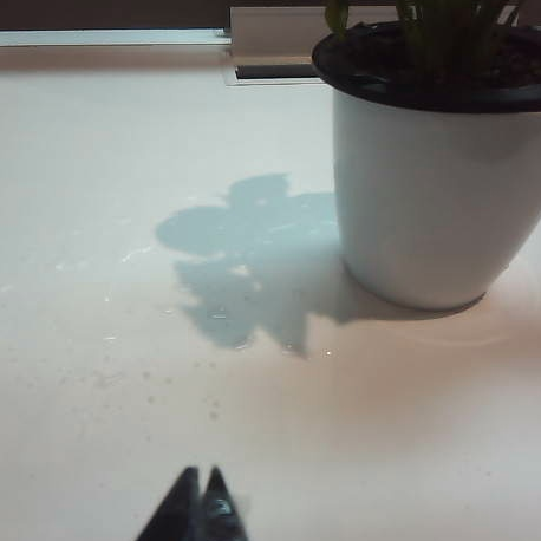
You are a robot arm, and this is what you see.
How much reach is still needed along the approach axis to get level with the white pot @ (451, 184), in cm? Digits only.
16.5
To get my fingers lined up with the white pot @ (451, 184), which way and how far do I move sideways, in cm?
right by 9.6
